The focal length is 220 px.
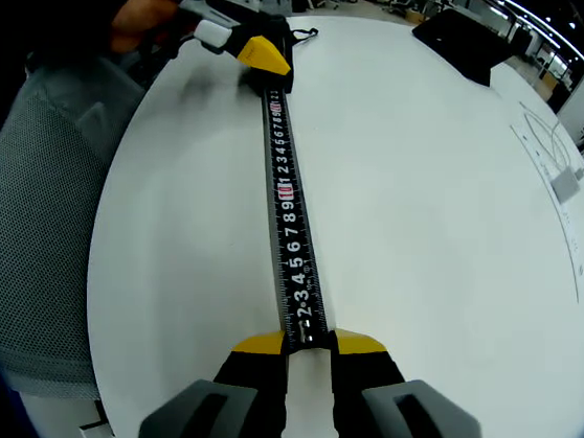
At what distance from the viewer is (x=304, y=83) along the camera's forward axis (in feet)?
0.738

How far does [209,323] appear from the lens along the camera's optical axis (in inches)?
5.02

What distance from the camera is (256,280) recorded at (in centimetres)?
13.8

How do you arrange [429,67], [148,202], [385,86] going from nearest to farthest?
[148,202], [385,86], [429,67]

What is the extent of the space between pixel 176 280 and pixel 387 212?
0.161 m

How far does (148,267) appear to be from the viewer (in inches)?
5.75

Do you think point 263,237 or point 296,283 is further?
point 263,237

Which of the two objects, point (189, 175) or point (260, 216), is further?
point (189, 175)

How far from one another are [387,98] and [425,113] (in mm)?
47

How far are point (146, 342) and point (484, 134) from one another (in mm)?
413

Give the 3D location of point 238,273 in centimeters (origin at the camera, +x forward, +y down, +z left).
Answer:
(14.1, 3.6, 3.6)

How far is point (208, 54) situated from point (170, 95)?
13.3 centimetres

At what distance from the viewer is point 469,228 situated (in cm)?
14.1

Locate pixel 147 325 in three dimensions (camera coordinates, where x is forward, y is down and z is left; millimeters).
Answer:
(127, 78, 111)

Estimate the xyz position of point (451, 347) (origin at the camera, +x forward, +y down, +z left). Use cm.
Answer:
(10.6, 9.0, -11.1)

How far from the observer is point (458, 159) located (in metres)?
0.171

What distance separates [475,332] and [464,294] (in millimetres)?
35

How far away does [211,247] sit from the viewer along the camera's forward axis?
0.149m

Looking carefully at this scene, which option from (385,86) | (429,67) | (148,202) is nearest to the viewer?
(148,202)

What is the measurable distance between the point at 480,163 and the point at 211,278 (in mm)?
276

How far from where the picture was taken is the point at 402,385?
5.0 cm

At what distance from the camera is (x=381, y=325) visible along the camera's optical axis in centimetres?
12.0
